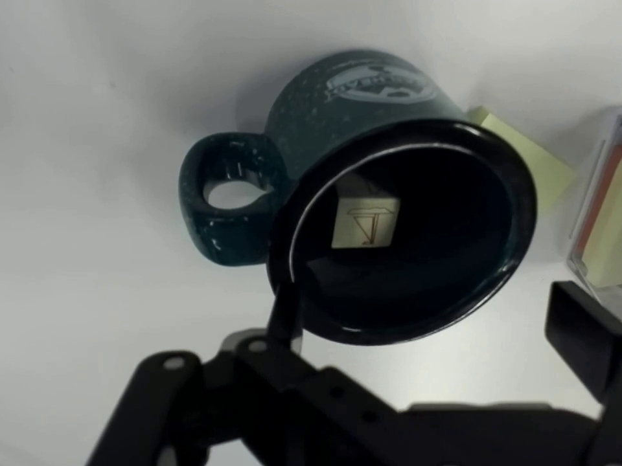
farther item, the speckled dark-teal mug at (324, 117) vs the yellow sticky notes at (545, 165): The yellow sticky notes.
direct distance the pale cube at (365, 222)–the speckled dark-teal mug at (324, 117): 67 mm.
the pale cube at (365, 222) depth from viewpoint: 225 mm.
true distance the yellow sticky notes at (545, 165) to the point at (368, 160): 163 mm.
range to the point at (541, 382): 429 mm.
closer to camera (the point at (331, 74) vs the point at (541, 259)): The point at (331, 74).
depth order the point at (354, 208) vs the point at (64, 305) - farther: The point at (64, 305).
the point at (368, 160) z-depth: 151 mm.
